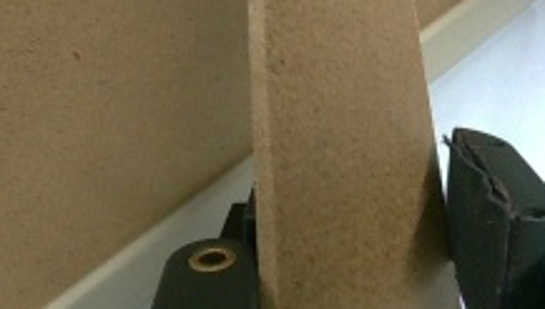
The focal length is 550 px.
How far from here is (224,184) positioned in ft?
0.624

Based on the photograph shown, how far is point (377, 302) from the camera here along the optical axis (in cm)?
8.1

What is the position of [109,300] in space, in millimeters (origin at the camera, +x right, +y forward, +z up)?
(-52, 183, -47)

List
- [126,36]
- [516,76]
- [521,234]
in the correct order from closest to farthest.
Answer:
[521,234]
[126,36]
[516,76]

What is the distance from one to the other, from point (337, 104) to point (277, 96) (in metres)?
0.012

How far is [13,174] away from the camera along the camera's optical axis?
5.64 inches

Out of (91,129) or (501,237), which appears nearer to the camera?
(501,237)

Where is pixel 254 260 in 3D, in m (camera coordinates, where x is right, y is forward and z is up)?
(-0.002, 0.074, -0.014)

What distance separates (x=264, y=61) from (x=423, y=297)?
0.150ft

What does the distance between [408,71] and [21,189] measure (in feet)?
0.338

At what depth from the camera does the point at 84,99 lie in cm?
15.0

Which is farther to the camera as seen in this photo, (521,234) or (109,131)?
(109,131)

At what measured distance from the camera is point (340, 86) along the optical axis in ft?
0.288

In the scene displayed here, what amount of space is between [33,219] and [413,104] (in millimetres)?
110

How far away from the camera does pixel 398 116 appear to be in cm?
9.5

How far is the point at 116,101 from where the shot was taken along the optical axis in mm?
152

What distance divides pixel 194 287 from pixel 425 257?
41 millimetres

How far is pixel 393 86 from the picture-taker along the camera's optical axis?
0.316 feet

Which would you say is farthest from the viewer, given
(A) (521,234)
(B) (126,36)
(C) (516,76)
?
(C) (516,76)

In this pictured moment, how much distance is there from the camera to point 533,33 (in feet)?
0.720

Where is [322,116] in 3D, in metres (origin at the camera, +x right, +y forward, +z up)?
(0.008, 0.083, 0.006)

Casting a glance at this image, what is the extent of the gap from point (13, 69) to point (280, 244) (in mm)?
96

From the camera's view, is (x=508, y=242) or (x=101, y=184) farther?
(x=101, y=184)
